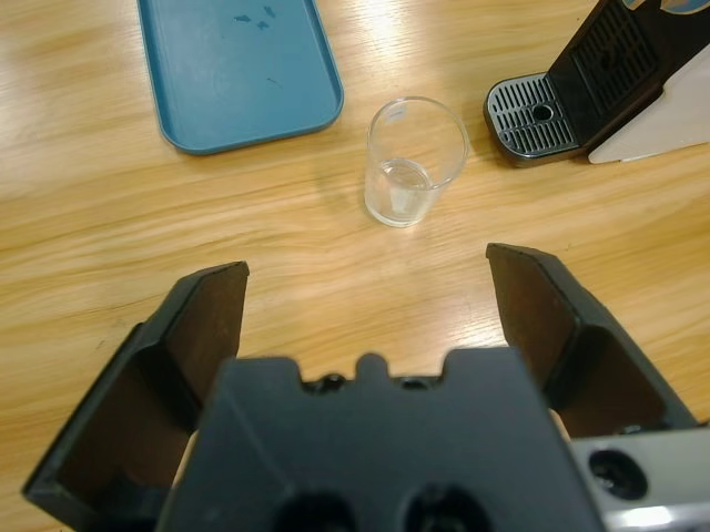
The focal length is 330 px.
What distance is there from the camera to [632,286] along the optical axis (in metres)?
0.312

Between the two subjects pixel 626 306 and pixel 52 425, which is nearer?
pixel 52 425

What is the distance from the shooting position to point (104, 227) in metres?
0.285

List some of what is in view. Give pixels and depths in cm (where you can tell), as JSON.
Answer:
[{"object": "empty clear drinking glass", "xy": [413, 161]}, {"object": "round perforated metal drip grille", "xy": [533, 115], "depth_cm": 30.8}, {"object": "long wooden table", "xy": [100, 244], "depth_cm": 28.2}, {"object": "flat teal rectangular plastic tray", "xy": [240, 67], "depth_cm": 31.9}]

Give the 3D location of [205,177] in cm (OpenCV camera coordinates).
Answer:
(-14.3, -10.0, 30.0)

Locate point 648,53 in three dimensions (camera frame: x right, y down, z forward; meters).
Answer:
(0.201, -0.164, 0.222)

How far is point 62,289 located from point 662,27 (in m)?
0.487

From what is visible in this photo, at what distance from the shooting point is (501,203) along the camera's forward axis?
0.318 meters

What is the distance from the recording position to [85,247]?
0.281m

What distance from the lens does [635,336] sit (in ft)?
0.996

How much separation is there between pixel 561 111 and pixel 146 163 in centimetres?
38.7

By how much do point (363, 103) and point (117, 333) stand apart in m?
0.305

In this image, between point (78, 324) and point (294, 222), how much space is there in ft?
0.648

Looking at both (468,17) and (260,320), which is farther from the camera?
(468,17)

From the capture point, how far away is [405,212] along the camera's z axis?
0.275 meters

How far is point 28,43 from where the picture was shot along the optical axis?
31.1cm

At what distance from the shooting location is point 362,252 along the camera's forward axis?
29.9 centimetres

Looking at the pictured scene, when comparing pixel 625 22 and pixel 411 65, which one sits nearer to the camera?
pixel 625 22
